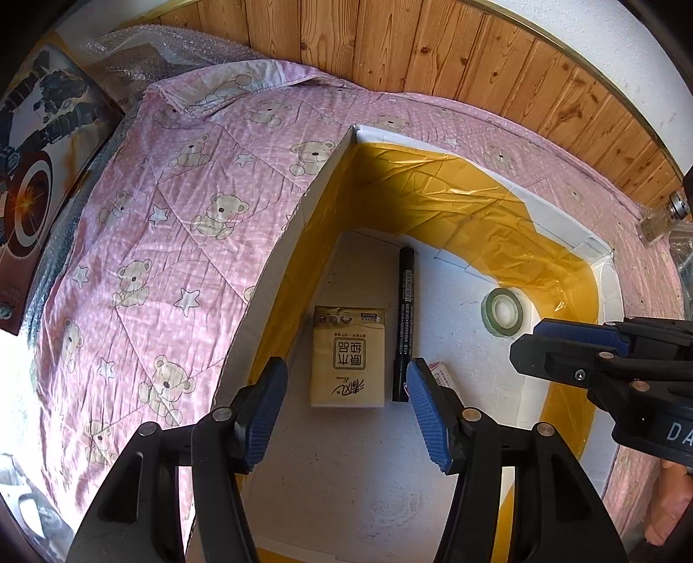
(1) Is the 2 centimetres opening of the gripper wide enough for the tan tissue pack? (yes/no)
Solution: No
(2) Imagine sliding the tan tissue pack at (347, 374) to where the black marker at (405, 319) is: how far left/right, up/down and forward/back does it go, by the camera's axes? (in cm)
Solution: 4.7 centimetres right / 3.5 centimetres up / 3.0 centimetres forward
